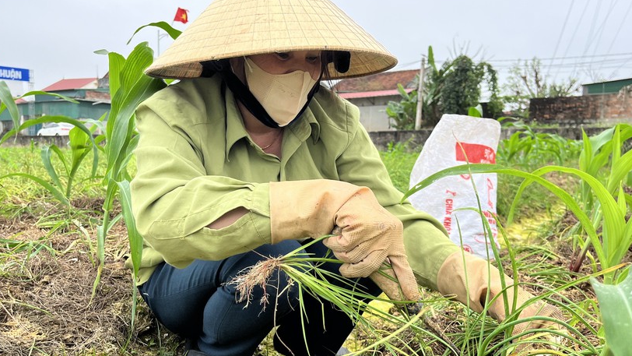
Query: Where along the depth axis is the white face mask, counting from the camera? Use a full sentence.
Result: The white face mask appears at a camera distance of 4.7ft.
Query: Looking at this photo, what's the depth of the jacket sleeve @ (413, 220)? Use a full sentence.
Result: Along the camera's viewing axis, the jacket sleeve @ (413, 220) is 4.8ft out.
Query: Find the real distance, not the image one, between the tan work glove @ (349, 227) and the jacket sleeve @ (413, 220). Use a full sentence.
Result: The estimated distance from the jacket sleeve @ (413, 220) to the tan work glove @ (349, 227) is 1.0ft.
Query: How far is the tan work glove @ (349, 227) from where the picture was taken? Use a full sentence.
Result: The depth of the tan work glove @ (349, 227) is 3.9ft.
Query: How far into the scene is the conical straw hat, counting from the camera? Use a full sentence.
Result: The camera is separated from the conical straw hat by 4.4ft.
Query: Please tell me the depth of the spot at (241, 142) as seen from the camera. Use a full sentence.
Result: From the look of it, the spot at (241, 142) is 4.8ft from the camera.
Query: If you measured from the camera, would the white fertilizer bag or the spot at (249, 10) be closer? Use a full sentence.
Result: Checking the white fertilizer bag against the spot at (249, 10), the one with less depth is the spot at (249, 10).
